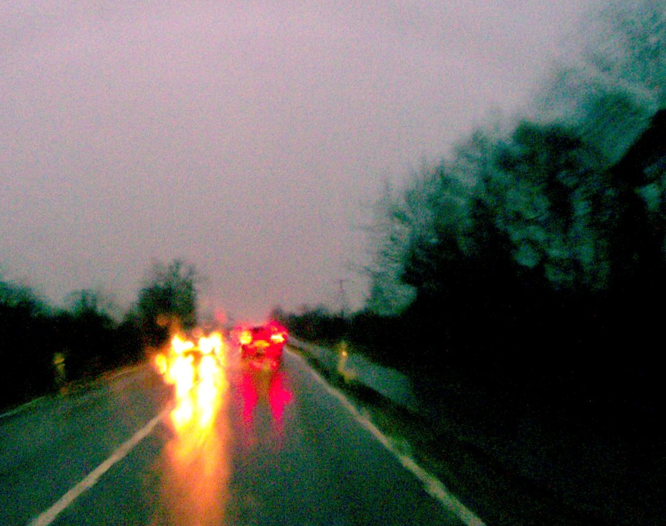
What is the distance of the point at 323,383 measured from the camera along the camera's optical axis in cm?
1538

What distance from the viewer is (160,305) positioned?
48634 mm

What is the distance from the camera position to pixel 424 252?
35.2 m

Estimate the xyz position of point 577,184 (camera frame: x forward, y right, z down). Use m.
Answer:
(18.35, 6.91, -2.13)

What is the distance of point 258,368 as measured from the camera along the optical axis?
2054 cm

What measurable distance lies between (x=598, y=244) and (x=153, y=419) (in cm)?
1927

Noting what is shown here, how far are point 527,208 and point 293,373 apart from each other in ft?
34.6

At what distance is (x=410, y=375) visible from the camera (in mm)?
19590

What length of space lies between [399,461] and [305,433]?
5.77 feet

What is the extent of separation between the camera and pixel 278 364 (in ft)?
67.7

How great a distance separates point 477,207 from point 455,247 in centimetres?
217

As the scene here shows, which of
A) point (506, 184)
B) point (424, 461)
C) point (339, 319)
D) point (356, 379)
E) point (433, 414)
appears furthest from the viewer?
point (339, 319)

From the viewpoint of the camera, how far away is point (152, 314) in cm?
4845

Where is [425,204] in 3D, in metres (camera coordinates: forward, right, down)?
(32.39, 4.67, -2.93)

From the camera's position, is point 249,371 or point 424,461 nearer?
point 424,461

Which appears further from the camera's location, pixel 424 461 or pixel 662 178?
pixel 662 178

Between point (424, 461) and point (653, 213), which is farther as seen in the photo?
point (653, 213)

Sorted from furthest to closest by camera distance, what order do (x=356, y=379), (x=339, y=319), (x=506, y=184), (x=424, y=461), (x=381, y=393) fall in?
(x=339, y=319)
(x=506, y=184)
(x=356, y=379)
(x=381, y=393)
(x=424, y=461)

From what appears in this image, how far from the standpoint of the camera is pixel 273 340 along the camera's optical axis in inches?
817

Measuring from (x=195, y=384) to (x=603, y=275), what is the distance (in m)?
17.1

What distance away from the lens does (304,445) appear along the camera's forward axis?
7.21 meters

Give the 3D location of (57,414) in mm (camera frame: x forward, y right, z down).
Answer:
(15973, -8128, 4387)

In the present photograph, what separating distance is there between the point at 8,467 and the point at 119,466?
128 centimetres
